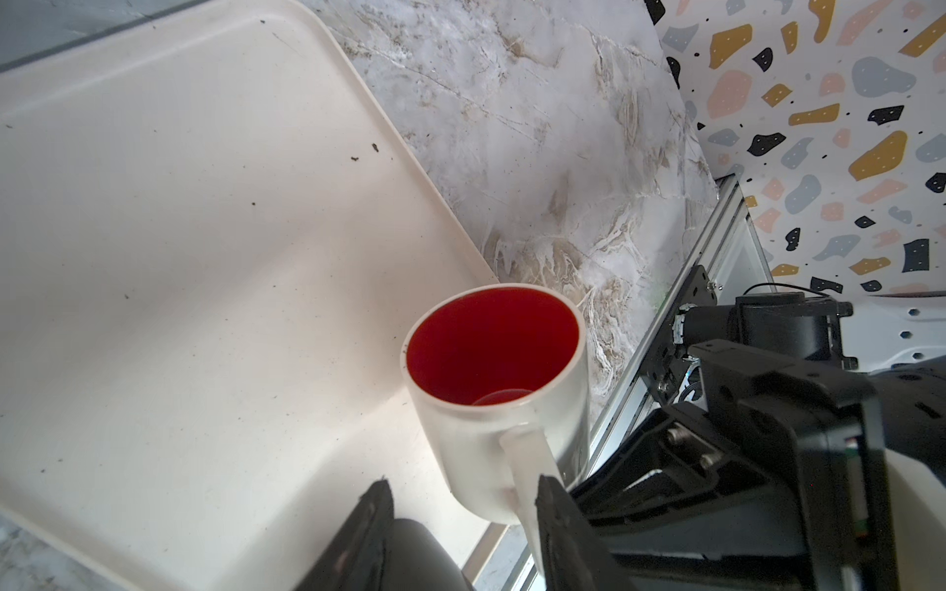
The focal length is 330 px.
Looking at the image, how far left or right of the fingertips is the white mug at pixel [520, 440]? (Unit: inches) 0.8 inches right, approximately.
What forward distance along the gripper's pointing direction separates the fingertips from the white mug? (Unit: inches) I'd say 0.9 inches.
